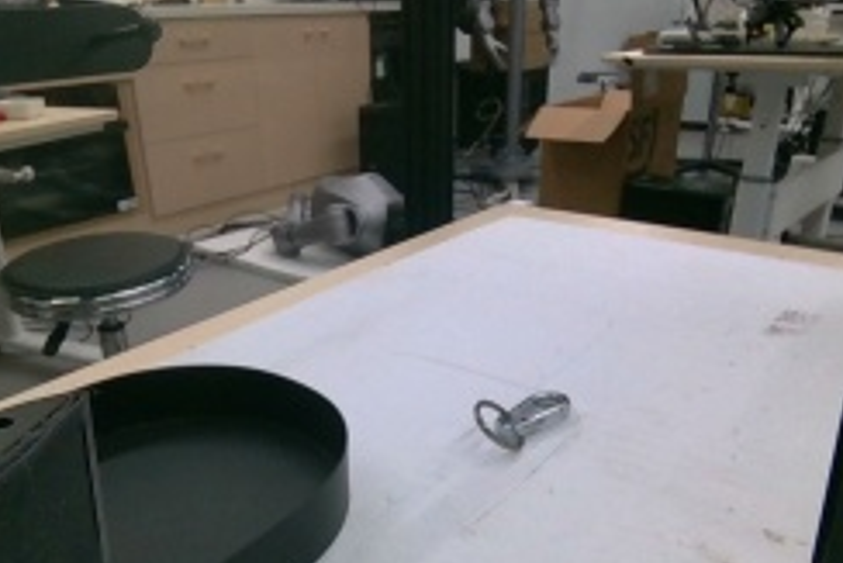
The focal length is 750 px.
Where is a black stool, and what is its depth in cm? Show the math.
Position in the image: (84, 278)
Edges: (8, 293), (171, 293)
Apparent size = 171 - 8 = 163 px
True size ≈ 25.0 cm
Depth = focal length × true size / apparent size = 750 × 25.0 / 163 = 115.0 cm
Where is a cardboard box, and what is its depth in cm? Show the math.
Position in the image: (606, 132)
Edges: (540, 164), (673, 142)
Apparent size = √((673 - 540)² + (164 - 142)²) = 135 px
True size ≈ 42.5 cm
Depth = focal length × true size / apparent size = 750 × 42.5 / 135 = 236.1 cm
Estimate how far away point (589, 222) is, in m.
0.795
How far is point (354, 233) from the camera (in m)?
2.511
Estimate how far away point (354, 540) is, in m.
0.304
